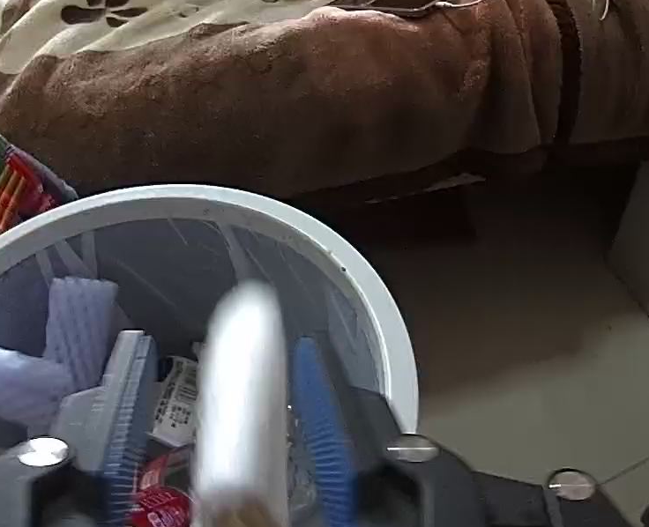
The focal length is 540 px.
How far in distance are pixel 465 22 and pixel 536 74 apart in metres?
0.11

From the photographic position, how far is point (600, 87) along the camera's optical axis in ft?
2.06

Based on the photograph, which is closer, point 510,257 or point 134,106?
point 134,106

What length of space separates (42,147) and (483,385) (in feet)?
2.16

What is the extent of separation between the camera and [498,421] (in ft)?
2.36

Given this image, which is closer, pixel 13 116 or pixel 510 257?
pixel 13 116

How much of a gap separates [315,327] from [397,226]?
2.424 ft

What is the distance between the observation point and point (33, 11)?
0.64 m

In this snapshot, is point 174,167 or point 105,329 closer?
point 105,329

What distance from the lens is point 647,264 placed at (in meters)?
0.79

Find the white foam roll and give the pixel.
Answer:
(245, 413)

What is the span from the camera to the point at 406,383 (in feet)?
0.63

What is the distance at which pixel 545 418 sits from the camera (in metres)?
0.72

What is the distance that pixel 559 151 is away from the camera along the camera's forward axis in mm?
681

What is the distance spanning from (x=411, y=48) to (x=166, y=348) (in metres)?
0.41

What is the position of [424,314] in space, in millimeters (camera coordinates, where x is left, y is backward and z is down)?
(-160, -854, 81)

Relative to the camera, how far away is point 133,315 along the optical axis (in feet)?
1.05

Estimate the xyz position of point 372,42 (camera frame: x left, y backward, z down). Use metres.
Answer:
(-0.058, -0.553, -0.235)
